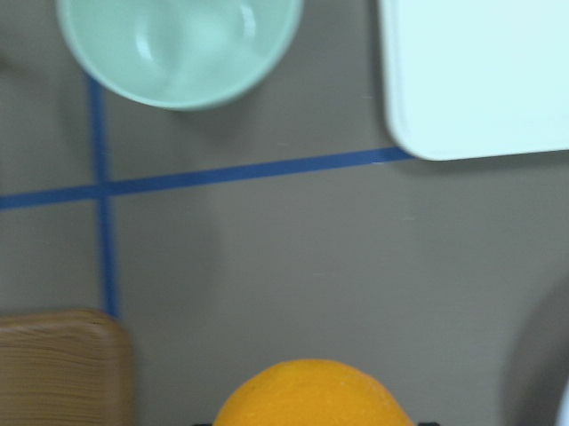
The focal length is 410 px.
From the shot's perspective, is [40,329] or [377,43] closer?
[40,329]

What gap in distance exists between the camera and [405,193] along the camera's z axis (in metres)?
0.291

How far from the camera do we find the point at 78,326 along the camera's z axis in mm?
272

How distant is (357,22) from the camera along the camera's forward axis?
0.956 ft

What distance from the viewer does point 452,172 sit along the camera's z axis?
0.293 meters

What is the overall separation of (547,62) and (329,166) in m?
0.176

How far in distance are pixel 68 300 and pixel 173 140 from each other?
0.429 feet

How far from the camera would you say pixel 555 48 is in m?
0.297

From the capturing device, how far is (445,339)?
28.7 centimetres

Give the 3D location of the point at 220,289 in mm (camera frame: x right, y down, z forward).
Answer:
(-45, 52, 285)

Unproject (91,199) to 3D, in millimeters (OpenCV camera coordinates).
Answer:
(-132, -11, 282)

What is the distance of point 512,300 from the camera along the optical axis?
29.0 centimetres

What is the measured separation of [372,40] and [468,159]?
0.108 m

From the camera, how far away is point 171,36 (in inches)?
11.03

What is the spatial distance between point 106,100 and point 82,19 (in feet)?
0.188

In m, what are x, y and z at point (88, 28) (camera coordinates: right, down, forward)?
(-0.115, -0.110, 0.242)

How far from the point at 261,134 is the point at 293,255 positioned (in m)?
0.087

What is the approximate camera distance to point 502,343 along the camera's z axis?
0.943ft

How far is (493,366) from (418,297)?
0.070 meters
